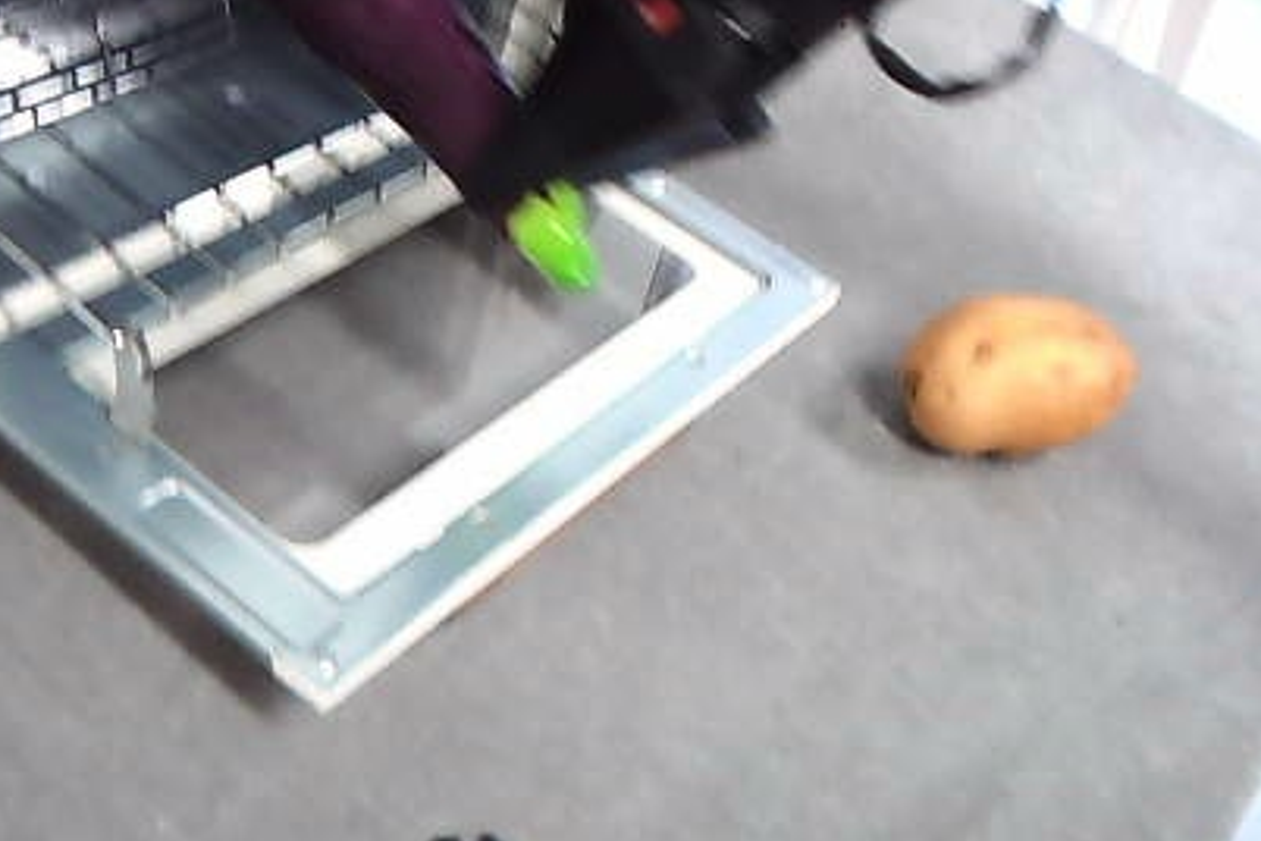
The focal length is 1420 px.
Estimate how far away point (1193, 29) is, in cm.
200.1
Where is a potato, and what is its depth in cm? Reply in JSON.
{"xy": [1014, 374], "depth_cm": 54.1}
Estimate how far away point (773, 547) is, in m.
0.521
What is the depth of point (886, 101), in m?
0.737
